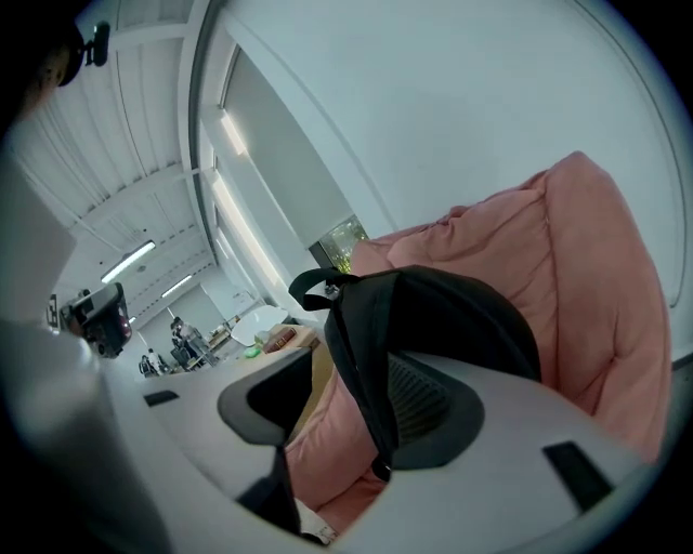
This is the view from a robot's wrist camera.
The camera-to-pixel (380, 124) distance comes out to 0.313 metres.
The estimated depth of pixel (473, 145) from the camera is 0.228 metres.
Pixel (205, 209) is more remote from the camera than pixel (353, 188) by 2.042 metres.
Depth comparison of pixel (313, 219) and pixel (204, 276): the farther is pixel (204, 276).
